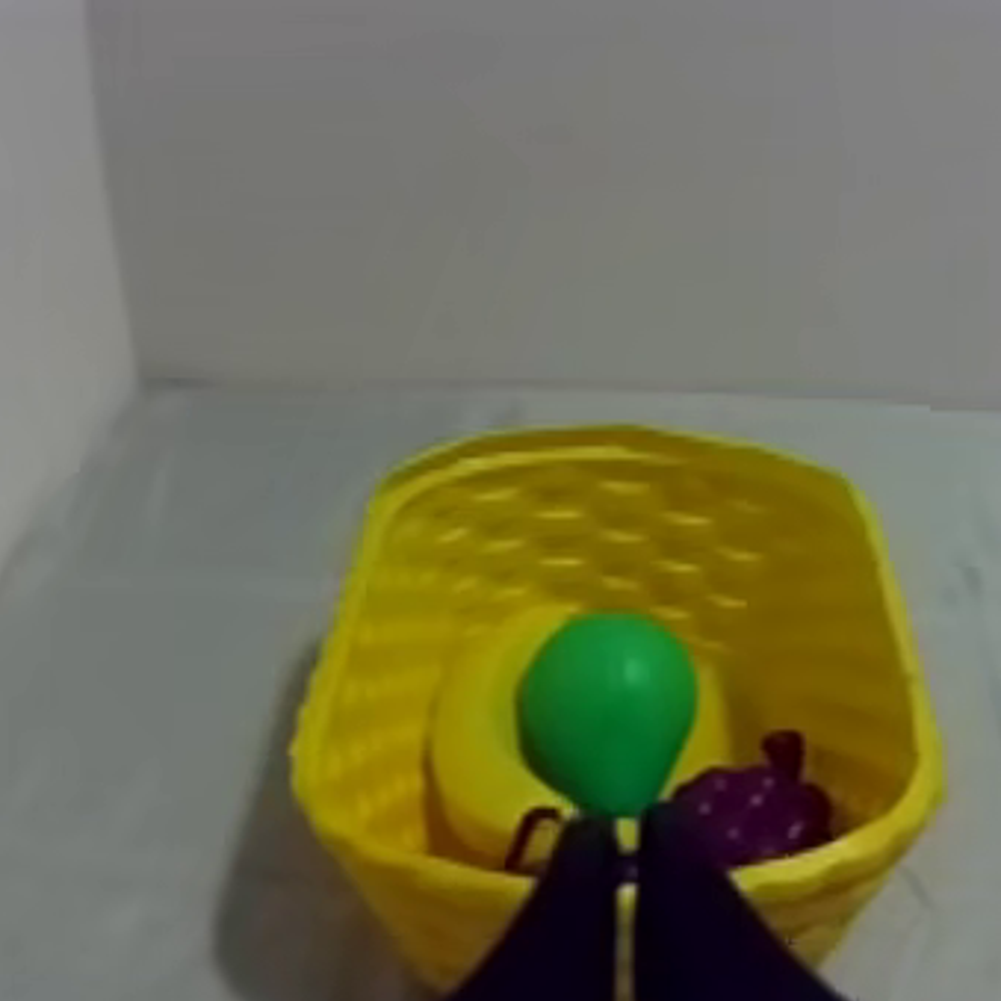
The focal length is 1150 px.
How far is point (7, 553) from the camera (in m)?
0.561
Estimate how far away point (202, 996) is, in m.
0.355
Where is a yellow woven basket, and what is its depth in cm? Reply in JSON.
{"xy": [692, 530], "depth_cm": 46.5}
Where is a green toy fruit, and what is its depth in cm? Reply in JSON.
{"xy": [609, 680], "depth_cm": 40.6}
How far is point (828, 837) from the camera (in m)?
0.362
